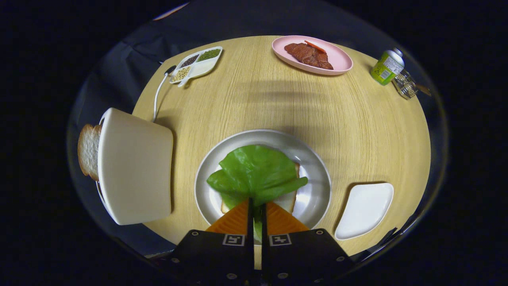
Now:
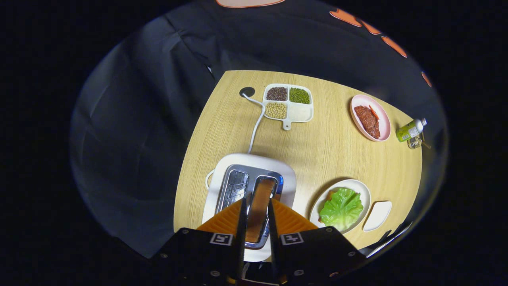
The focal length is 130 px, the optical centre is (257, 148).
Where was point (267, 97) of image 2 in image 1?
[180, 67]
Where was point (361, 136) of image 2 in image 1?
[295, 70]
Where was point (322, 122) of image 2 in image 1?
[229, 68]
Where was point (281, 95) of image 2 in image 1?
[192, 60]
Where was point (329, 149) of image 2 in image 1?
[232, 94]
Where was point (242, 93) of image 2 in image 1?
[166, 72]
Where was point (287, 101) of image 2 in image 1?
[194, 62]
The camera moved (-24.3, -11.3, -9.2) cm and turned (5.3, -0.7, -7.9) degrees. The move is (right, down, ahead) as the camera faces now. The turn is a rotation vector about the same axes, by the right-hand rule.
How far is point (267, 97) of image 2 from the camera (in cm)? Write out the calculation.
Same point in image 1: (180, 67)
Lens distortion: too large to triangulate
Depth ~ 40.9 cm
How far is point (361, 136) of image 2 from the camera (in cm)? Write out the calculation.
Same point in image 1: (295, 70)
Lens distortion: too large to triangulate
Depth ~ 34.2 cm
